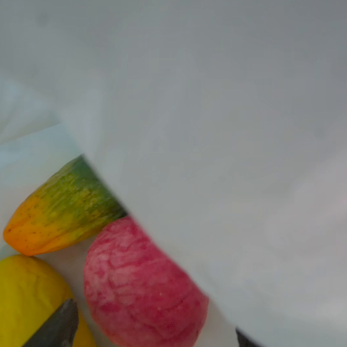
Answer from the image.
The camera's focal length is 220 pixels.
the orange-and-green fruit near [62, 212] width across: 4.5 cm
Euclidean distance the orange-and-green fruit near [62, 212] to the yellow fruit near [15, 299]: 5.1 cm
max dimension of the orange-and-green fruit near [62, 212]: 6.8 cm
